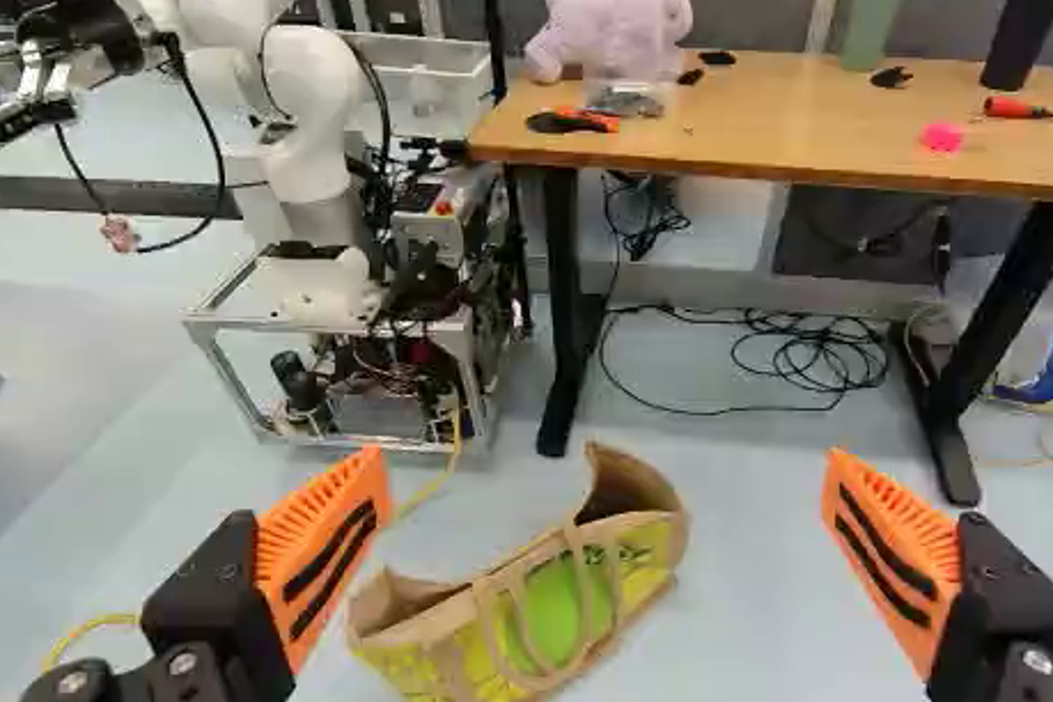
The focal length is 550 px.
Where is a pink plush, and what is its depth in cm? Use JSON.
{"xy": [613, 17], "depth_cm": 92.4}
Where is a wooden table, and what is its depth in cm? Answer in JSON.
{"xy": [767, 120], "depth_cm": 87.4}
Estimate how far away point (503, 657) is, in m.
0.75
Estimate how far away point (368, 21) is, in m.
2.72
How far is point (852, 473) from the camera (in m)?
0.16
